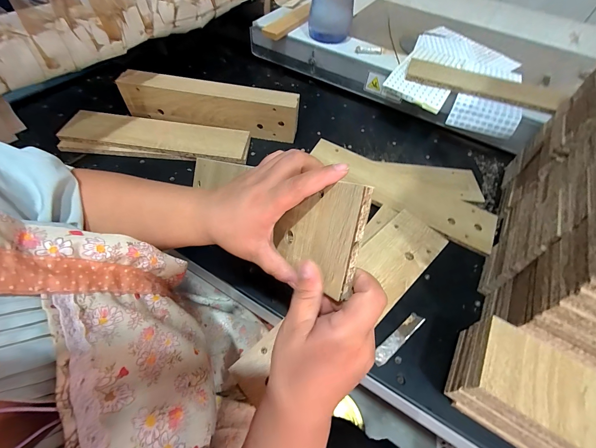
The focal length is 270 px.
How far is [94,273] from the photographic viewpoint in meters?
0.224

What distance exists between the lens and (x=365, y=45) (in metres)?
0.679

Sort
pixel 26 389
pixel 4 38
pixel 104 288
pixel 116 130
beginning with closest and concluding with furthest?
pixel 26 389 → pixel 104 288 → pixel 4 38 → pixel 116 130

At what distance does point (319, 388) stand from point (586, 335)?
0.299 meters

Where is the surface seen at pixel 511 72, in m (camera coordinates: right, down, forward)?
(0.529, -0.376, 0.680)

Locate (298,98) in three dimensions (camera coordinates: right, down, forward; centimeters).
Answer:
(0.2, -26.6, 58.3)

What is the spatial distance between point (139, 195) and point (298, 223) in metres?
0.173

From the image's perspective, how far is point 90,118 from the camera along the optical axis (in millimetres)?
590

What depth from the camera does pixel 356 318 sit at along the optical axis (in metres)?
0.186

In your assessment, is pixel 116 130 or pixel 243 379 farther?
pixel 116 130

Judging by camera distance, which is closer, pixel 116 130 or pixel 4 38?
pixel 4 38

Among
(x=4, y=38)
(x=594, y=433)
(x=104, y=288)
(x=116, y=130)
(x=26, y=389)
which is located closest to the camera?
(x=26, y=389)

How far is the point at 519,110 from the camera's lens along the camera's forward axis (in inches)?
22.66

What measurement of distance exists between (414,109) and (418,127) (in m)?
0.047

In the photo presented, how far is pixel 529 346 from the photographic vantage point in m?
0.318

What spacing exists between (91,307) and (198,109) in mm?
491

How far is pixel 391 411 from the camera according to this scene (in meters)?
1.124

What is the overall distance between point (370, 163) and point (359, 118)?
0.199m

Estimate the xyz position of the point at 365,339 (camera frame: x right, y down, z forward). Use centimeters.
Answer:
(4.6, 7.9, 18.7)

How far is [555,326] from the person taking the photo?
0.296 m

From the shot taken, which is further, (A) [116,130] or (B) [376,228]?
(A) [116,130]

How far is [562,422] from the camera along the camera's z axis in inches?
10.91

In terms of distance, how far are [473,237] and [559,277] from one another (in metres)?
0.204
